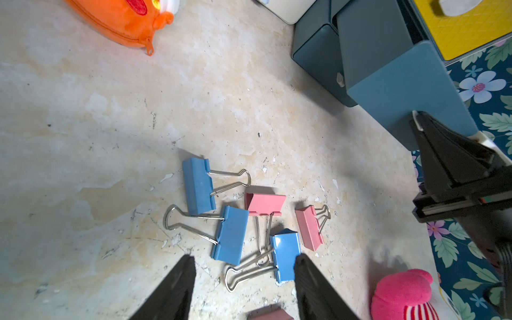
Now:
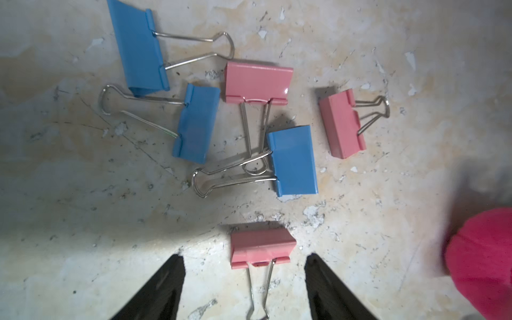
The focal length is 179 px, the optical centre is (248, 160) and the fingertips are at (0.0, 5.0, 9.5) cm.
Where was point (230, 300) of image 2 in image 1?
out of view
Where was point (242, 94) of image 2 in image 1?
[256, 210]
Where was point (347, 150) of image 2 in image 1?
[315, 245]
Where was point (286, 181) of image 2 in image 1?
[284, 271]
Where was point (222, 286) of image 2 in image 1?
out of view
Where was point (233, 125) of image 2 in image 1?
[249, 230]
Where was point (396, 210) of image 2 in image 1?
[341, 282]
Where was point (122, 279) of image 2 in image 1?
out of view
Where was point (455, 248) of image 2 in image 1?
[376, 306]
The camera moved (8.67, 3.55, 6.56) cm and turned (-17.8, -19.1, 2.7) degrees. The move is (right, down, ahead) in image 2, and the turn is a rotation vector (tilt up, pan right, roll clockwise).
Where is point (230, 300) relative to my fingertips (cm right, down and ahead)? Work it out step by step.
Same point in image 1: out of view, so can't triangulate
Depth ~ 15.1 cm
Right of the camera ~ -1.5 cm
Down from the camera ~ 11.0 cm
From the fingertips = (right, down, depth) - fingertips = (-1.5, 11.0, 15.1) - (0.0, 5.0, 9.5) = (-1.5, 6.0, 5.6) cm
Would closing now pinch that exact spot? no
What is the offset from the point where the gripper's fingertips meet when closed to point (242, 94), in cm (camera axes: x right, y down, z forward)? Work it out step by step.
Same point in image 1: (256, 210)
Lens distortion: small
Without the rotation = (256, 210) rotated by (17.8, 19.1, -2.7) degrees = (319, 152)
Disparity in x = 319 - 242 = 77 px
Pixels from centre = 319 - 248 = 71 px
Depth = (focal length * move right - pixels from centre * move ahead) / disparity = (179 * 8.67 - 71 * 6.56) / 77 = (1551.93 - 465.76) / 77 = 1086.17 / 77 = 14.1 cm
Right of the camera ~ -0.5 cm
Down from the camera ~ -4.9 cm
From the fingertips = (right, down, depth) - fingertips = (-0.5, -4.9, 14.1) - (0.0, 5.0, 9.5) = (-0.5, -9.9, 4.6) cm
Would closing now pinch that exact spot? no
